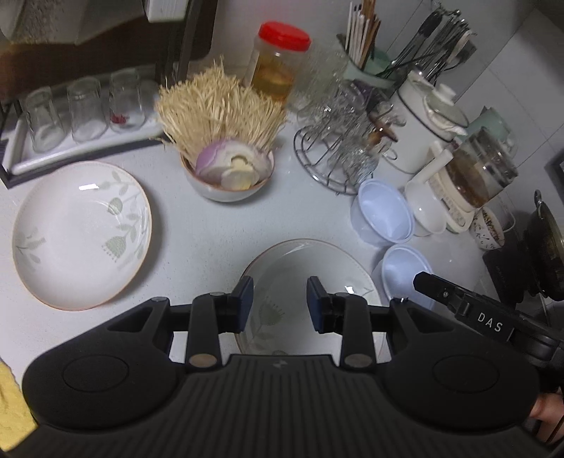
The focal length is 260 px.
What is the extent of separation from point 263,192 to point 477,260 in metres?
0.565

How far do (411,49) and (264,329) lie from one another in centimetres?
66.3

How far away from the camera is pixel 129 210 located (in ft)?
0.904

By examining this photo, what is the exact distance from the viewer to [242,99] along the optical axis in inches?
12.14

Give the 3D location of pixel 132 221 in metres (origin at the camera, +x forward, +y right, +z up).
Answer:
(0.272, -0.172, -0.001)

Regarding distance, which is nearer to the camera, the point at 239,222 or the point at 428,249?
the point at 239,222

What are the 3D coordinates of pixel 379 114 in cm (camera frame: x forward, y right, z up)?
(39.6, 16.5, 17.9)

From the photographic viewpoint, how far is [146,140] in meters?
0.344

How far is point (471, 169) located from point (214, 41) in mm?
590

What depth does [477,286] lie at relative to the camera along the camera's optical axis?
0.480 m

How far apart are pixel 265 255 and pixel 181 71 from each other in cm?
23.9

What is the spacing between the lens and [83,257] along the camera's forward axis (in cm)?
23.4

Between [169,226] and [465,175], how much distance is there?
598 millimetres

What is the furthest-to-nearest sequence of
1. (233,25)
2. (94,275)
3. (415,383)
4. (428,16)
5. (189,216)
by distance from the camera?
(428,16) → (233,25) → (189,216) → (94,275) → (415,383)

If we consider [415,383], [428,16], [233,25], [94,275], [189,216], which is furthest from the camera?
[428,16]

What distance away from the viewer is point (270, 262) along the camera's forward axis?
0.286 metres

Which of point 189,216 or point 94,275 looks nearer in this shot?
point 94,275

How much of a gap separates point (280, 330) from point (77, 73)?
0.432 metres

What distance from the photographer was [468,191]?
499 millimetres

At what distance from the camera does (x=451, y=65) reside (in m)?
0.649

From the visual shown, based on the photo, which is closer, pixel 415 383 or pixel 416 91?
pixel 415 383

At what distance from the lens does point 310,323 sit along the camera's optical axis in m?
0.295

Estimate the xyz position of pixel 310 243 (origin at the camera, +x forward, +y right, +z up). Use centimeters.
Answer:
(30.7, 3.4, -2.7)
